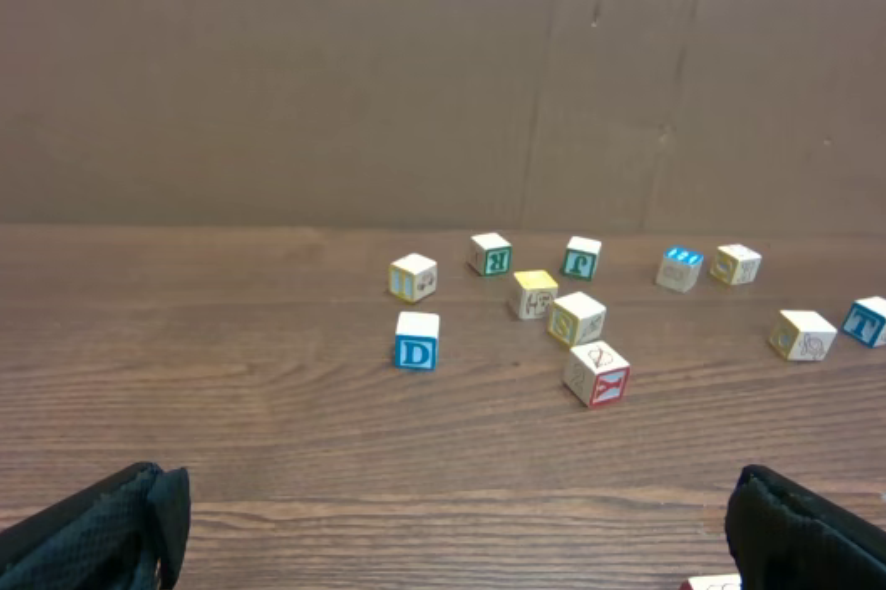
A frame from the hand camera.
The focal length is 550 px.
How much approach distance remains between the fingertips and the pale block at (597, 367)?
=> 23 cm.
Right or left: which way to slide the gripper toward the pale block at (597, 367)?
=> Right.
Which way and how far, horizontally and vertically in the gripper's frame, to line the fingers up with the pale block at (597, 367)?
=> Right by 10 cm, down by 12 cm.
